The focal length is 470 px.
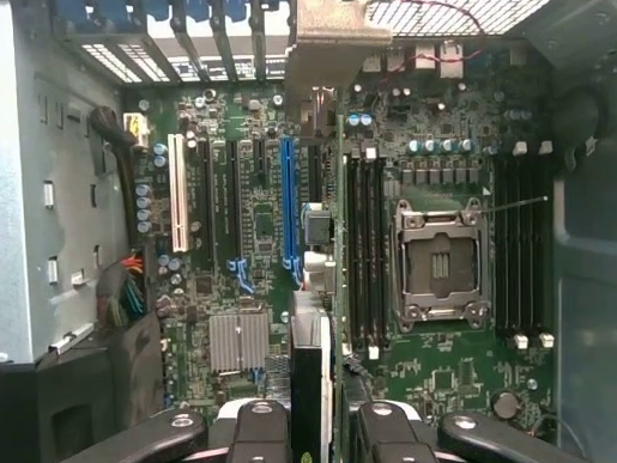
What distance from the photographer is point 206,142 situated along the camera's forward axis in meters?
0.346

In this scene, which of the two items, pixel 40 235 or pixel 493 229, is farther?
pixel 493 229

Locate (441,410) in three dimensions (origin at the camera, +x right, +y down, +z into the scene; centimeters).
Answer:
(10.5, 14.2, 37.7)

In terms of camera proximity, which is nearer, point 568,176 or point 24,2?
point 24,2

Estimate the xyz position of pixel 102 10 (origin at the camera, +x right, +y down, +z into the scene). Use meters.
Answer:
(-0.102, -0.110, 0.227)

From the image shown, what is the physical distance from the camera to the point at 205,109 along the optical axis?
1.148 feet

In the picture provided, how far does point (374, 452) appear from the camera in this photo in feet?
0.291

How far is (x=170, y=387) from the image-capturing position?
14.15 inches

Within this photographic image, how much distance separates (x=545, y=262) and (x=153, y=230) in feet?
0.997

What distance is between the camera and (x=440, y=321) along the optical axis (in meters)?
0.372

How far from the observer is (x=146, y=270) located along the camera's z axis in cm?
33.0

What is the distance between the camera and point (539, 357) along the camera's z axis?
1.249 feet

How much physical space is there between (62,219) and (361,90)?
0.225 m

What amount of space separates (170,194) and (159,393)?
0.467 feet

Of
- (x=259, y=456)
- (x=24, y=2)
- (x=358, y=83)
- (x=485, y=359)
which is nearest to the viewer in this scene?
(x=259, y=456)

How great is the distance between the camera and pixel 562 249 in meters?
0.367

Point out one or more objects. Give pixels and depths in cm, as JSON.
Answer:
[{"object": "gpu", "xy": [309, 400], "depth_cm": 12.1}]

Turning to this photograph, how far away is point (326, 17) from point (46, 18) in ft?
0.617
